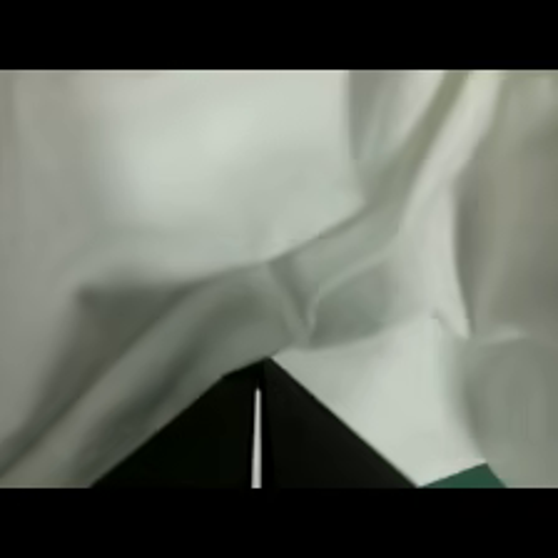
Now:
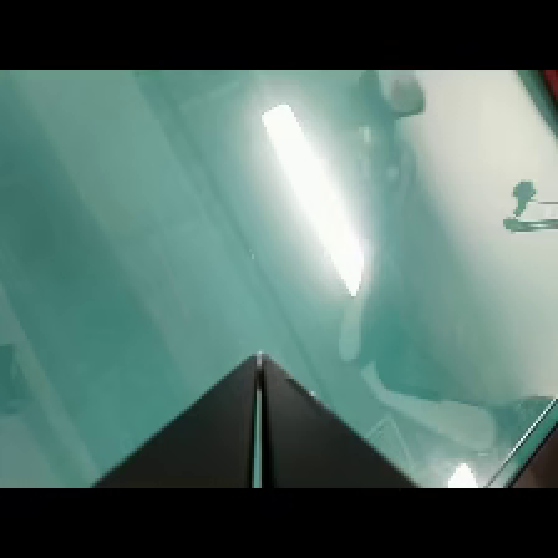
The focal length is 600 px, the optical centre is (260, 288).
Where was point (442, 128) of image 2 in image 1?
out of view
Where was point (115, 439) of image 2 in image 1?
out of view
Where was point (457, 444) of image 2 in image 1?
out of view
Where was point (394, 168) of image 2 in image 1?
out of view
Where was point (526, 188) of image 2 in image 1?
out of view
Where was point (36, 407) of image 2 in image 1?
out of view
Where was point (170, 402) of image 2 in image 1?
out of view
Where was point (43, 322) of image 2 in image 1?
out of view
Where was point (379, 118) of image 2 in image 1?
out of view
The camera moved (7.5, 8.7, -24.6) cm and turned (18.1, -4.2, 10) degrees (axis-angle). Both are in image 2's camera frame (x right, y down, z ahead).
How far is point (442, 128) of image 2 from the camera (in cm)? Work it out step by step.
Match in image 1: out of view, so can't triangulate
Depth ≈ 60.7 cm
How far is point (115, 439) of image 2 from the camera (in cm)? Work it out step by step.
Match in image 1: out of view, so can't triangulate
Depth ≈ 39.5 cm
